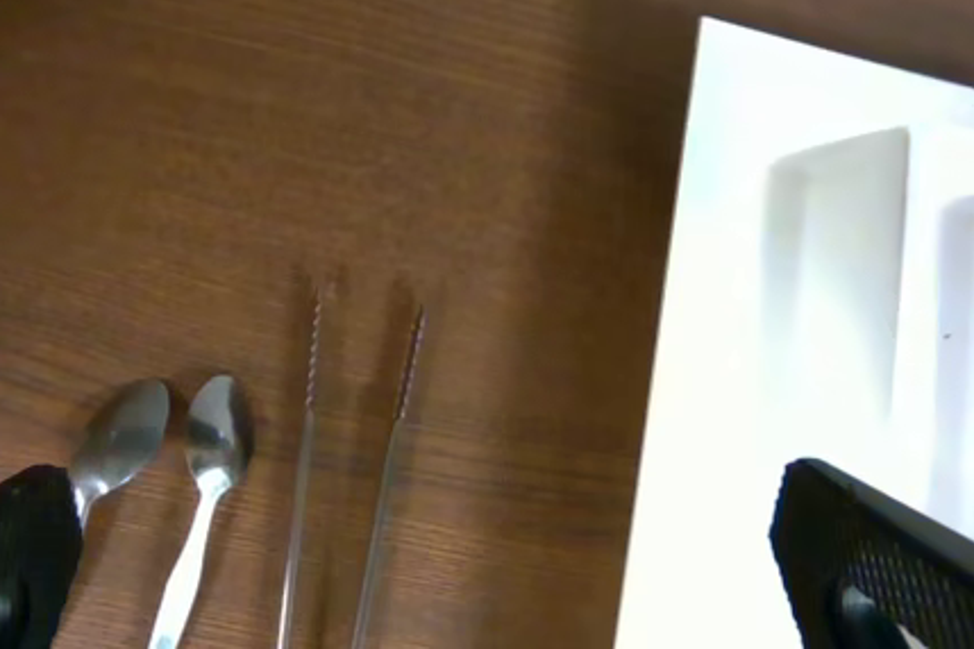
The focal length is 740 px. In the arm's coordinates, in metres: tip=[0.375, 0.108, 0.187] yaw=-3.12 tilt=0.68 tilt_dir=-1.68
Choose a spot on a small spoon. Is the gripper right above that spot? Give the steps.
Small spoon: at (119, 448)
Where the gripper would land: (374, 438)
Offset right in the picture ≈ -0.092 m
Offset up in the picture ≈ -0.003 m
Picture right, in the arm's axes = (cos(yaw), sin(yaw)) = (cos(-3.12), sin(-3.12)) = (-1.000, -0.022)
Picture up, in the arm's axes = (-sin(yaw), cos(yaw)) = (0.022, -1.000)
Move = offset right · picture right + offset up · picture up = -0.092 · (-1.000, -0.022) + (-0.003) · (0.022, -1.000) = (0.092, 0.005) m
Goal = tip + move = (0.375, 0.108) + (0.092, 0.005) = (0.467, 0.113) m
Length of the move = √(0.092² + 0.005²) = 0.092 m
Lined up (within 0.02 m)? 0.092 ≥ 0.02, so no
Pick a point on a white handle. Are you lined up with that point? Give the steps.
White handle: at (180, 593)
Where the gripper would land: (374, 438)
Offset right in the picture ≈ -0.069 m
Offset up in the picture ≈ -0.055 m
Picture right, in the arm's axes = (cos(yaw), sin(yaw)) = (cos(-3.12), sin(-3.12)) = (-1.000, -0.022)
Picture up, in the arm's axes = (-sin(yaw), cos(yaw)) = (0.022, -1.000)
Move = offset right · picture right + offset up · picture up = -0.069 · (-1.000, -0.022) + (-0.055) · (0.022, -1.000) = (0.068, 0.057) m
Goal = tip + move = (0.375, 0.108) + (0.068, 0.057) = (0.443, 0.165) m
Length of the move = √(0.068² + 0.057²) = 0.089 m
Lined up (within 0.02 m)? 0.089 ≥ 0.02, so no
